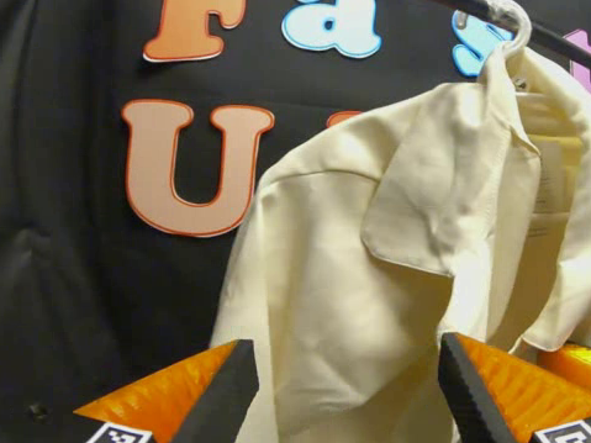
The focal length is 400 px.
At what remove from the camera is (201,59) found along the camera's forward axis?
731 millimetres

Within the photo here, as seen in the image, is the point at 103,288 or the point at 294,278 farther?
the point at 103,288

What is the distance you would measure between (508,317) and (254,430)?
23.0 centimetres

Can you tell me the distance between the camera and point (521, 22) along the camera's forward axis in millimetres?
220

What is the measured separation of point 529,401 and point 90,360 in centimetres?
98.0

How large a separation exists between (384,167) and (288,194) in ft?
0.238

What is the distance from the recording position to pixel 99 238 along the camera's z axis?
2.617ft

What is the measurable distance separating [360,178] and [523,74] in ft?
0.484

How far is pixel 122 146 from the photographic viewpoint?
0.751 m

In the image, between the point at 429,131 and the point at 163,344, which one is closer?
the point at 429,131

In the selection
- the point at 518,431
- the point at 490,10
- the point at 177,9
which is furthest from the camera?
the point at 177,9

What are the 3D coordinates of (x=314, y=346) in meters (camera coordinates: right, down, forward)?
(0.011, 0.106, 0.281)

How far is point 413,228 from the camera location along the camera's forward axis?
0.795ft

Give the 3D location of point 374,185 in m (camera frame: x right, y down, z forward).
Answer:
(0.054, -0.027, 0.265)

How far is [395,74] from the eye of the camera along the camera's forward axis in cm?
76.7

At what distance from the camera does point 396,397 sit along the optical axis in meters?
0.288

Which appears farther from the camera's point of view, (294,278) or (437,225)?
(294,278)

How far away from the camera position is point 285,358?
29.6 centimetres

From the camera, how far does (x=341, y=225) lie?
0.273 metres

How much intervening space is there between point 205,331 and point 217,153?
43.0 cm

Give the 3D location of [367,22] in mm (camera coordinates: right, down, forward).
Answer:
(147, -487, 745)

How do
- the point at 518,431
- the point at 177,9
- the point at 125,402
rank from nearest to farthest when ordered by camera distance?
the point at 518,431 → the point at 125,402 → the point at 177,9

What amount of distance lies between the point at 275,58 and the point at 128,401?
0.775m
